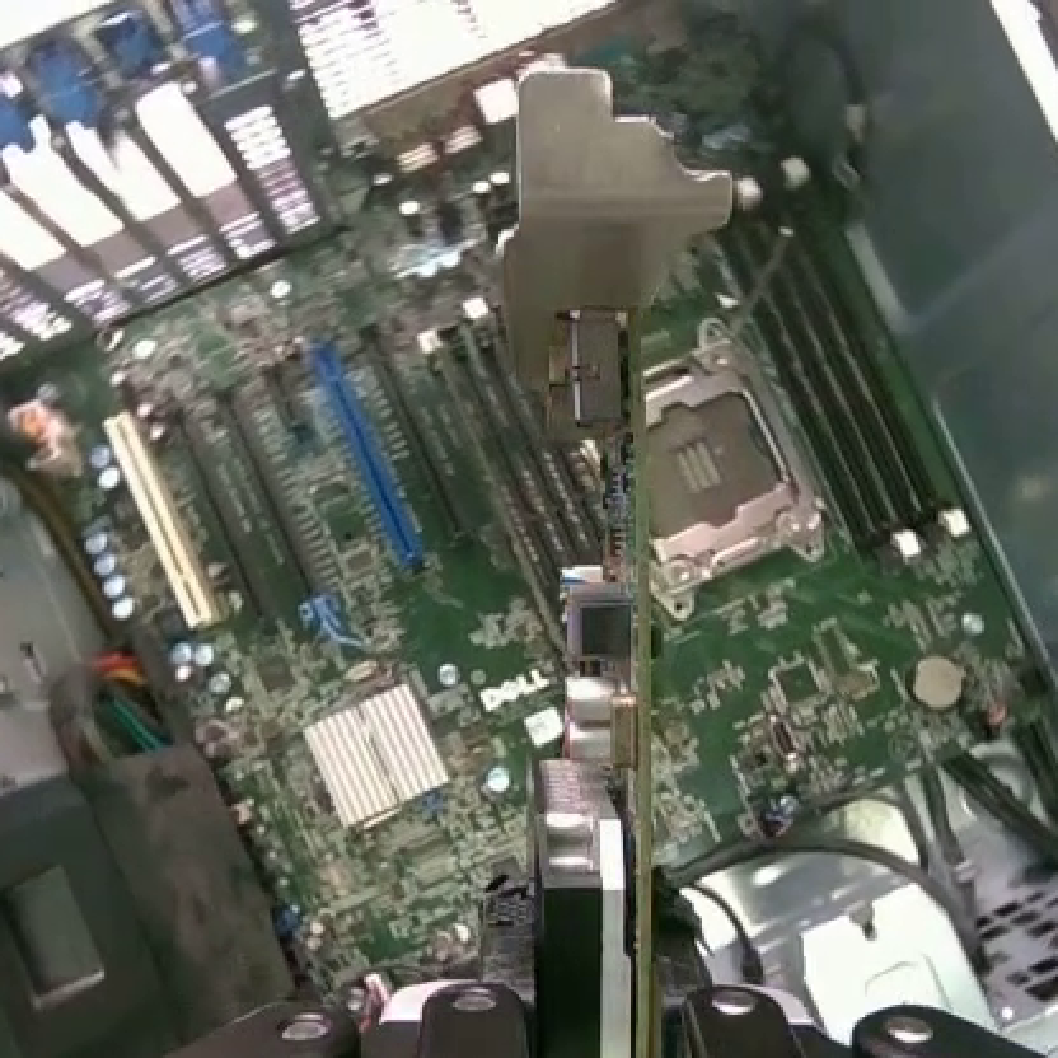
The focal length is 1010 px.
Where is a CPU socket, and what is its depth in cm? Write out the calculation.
Pixel: (733, 497)
Opposite edges: (660, 370), (744, 564)
Size in the image = sqrt((744 - 660)**2 + (564 - 370)**2) = 211 px
Actual size ~ 8.2 cm
Distance from the camera = focal length * actual size / size in the image = 1010 * 8.2 / 211 = 39.3 cm
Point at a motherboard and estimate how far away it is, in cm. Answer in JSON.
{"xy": [326, 507], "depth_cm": 38.9}
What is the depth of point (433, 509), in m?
0.388
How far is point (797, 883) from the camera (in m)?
0.395
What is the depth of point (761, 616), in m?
0.389
